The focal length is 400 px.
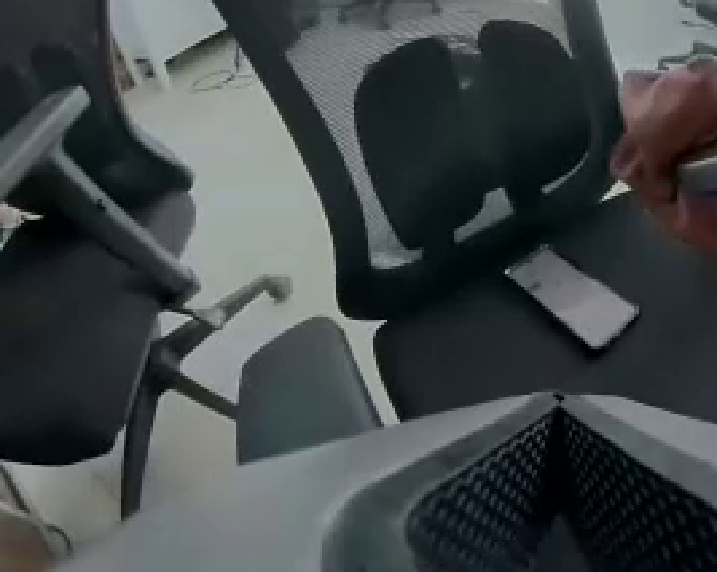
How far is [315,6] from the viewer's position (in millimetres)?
390

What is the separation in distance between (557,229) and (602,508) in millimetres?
500

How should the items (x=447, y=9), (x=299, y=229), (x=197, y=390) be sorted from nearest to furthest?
1. (x=447, y=9)
2. (x=197, y=390)
3. (x=299, y=229)

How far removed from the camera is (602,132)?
472 millimetres

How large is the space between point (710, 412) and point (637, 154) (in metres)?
0.289

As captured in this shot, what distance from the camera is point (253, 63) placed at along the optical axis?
0.408 meters

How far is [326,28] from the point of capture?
15.67 inches

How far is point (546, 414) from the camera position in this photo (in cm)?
9.3

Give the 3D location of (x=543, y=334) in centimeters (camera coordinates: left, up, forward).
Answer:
(-20.0, -6.1, 42.8)

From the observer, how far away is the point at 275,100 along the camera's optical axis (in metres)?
0.418

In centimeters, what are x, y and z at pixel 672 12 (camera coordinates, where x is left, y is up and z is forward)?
(-144.9, 138.9, 128.4)

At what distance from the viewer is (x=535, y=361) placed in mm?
415

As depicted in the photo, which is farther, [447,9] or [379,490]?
[447,9]

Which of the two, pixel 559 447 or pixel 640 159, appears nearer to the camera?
pixel 559 447

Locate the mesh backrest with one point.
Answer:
[404,100]

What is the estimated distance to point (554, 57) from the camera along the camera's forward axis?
0.427 m

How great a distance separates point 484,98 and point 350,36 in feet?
0.561

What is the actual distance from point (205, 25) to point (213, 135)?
45.88 inches
